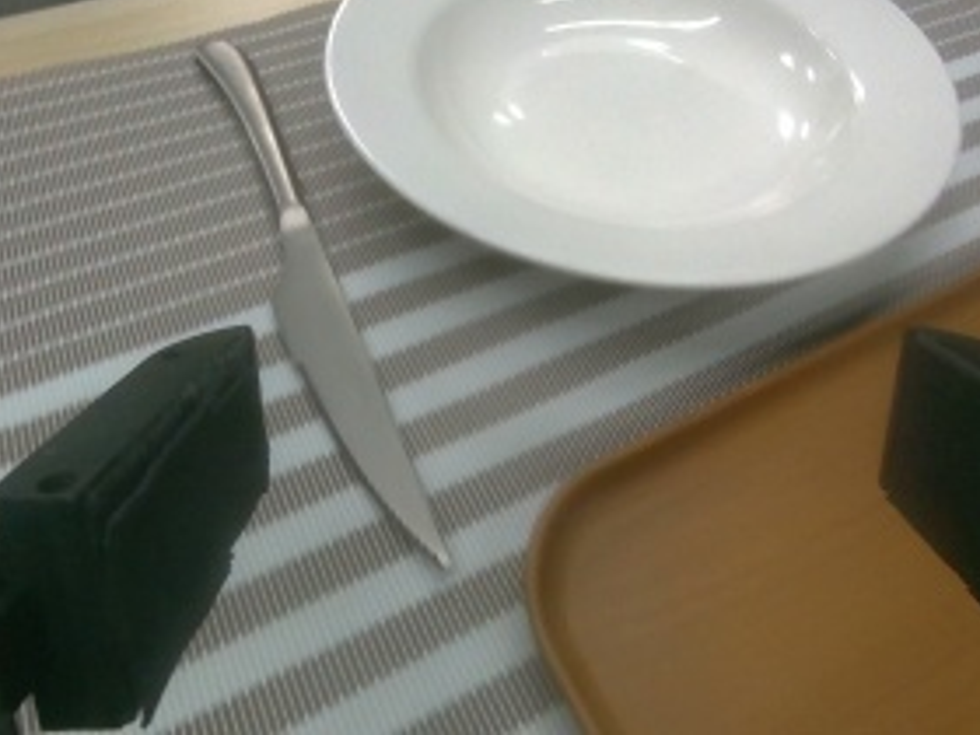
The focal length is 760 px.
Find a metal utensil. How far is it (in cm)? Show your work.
Position in the image: (313, 313)
Opposite edges: (277, 325), (341, 298)
Apparent span = sqrt((341 - 277)^2 + (325 - 298)^2) = 69 px
True span: about 2.0 cm
Distance = focal length * true span / apparent span = 760 * 2.0 / 69 = 22.0 cm
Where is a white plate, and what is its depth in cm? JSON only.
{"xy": [631, 89], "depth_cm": 29.2}
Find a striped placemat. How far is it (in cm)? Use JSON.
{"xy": [96, 201], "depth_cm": 25.1}
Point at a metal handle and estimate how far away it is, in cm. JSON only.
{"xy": [225, 61], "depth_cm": 29.2}
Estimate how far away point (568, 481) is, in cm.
18.3
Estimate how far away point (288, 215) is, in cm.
24.4
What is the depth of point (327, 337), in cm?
21.9
